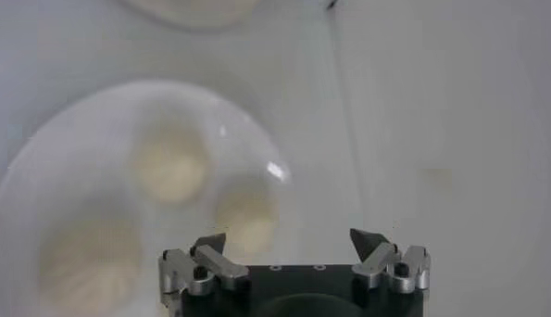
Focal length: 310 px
Tell me how far into the scene the spot at 443,183 sits, measured from the camera. [cm]
=> 44.9cm
what is distance of the spot at 428,19 to the camera
[cm]
=> 47.1cm
Farther one, the spot at 214,73 or the spot at 79,47?
=> the spot at 214,73
Could you estimate how far the spot at 492,141 is from the camera in cm?
=> 40.3cm
Depth estimate for the spot at 419,95, please. [cm]
=> 47.7cm
Less than 20cm between the lens and the spot at 209,15?
=> no
